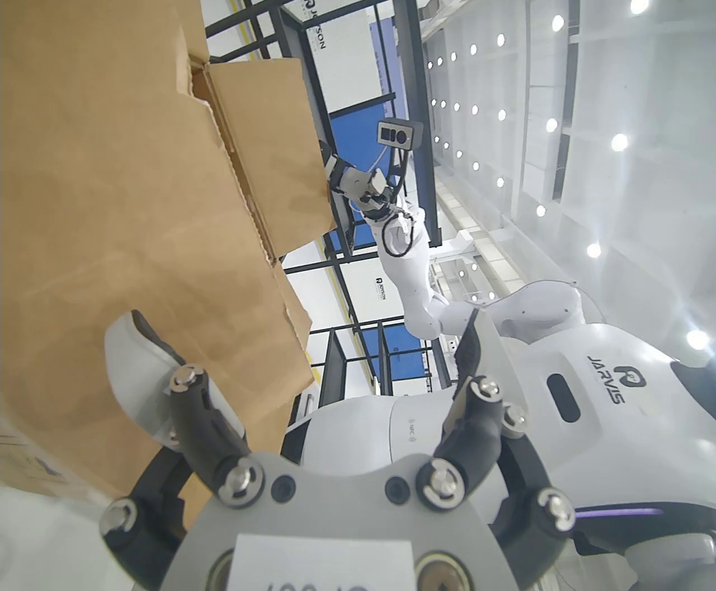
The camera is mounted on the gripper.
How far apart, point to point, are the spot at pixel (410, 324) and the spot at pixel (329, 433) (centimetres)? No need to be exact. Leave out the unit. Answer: 31
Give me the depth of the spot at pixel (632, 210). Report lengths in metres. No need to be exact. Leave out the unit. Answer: 3.32
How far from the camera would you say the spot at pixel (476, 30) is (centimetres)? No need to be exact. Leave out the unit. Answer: 437
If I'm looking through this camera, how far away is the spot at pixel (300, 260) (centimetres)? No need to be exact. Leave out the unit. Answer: 275
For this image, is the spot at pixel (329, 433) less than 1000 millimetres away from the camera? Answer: yes
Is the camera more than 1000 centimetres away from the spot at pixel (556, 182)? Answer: no
